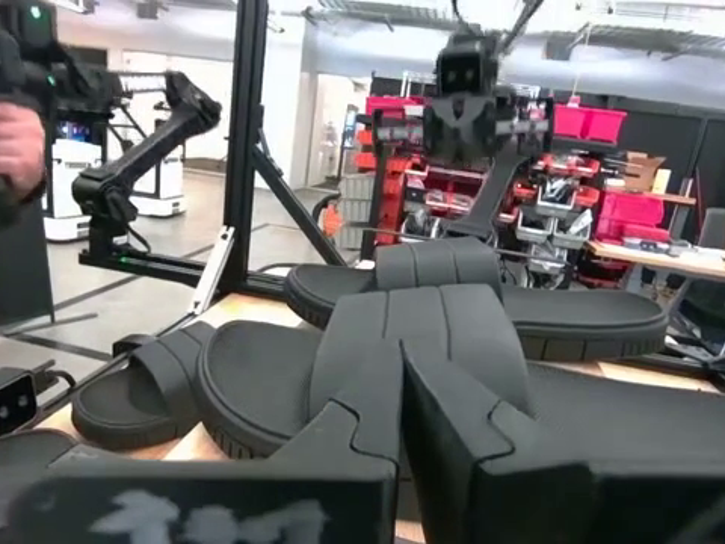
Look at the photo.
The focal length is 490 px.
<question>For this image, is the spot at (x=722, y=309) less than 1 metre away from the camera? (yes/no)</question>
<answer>No</answer>
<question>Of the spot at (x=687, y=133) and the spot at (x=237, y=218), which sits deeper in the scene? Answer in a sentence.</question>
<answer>The spot at (x=687, y=133) lies farther out.</answer>
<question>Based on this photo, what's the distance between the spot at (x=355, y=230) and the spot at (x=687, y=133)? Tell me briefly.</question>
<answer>3.11 metres</answer>
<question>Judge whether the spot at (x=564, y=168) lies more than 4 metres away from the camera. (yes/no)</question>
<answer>No</answer>
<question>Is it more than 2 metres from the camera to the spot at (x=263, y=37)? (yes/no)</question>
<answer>No</answer>
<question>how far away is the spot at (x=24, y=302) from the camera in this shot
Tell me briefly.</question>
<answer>Approximately 2.16 metres.</answer>
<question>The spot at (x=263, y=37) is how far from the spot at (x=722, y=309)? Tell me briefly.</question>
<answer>~2.53 metres</answer>
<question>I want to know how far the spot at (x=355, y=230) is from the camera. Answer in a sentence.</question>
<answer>I'd estimate 2.65 metres.</answer>
